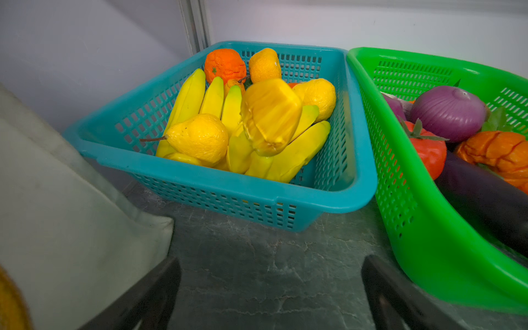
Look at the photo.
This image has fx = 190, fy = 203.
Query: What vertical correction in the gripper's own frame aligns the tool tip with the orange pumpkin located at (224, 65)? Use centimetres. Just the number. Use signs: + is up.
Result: 8.4
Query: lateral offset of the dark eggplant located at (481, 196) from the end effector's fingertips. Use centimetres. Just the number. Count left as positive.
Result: -21.9
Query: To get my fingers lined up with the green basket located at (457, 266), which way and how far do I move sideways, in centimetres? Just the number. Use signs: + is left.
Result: -11.5
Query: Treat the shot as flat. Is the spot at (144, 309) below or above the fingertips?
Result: below
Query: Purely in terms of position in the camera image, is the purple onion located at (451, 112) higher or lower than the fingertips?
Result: higher
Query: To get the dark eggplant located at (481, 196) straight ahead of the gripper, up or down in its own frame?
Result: down
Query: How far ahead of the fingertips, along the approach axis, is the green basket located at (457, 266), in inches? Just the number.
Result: 0.4
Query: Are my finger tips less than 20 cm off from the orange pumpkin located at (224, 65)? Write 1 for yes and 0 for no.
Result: 0
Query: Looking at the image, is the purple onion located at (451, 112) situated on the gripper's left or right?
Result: right
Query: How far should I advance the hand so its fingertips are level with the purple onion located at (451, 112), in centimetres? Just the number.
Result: 16.7
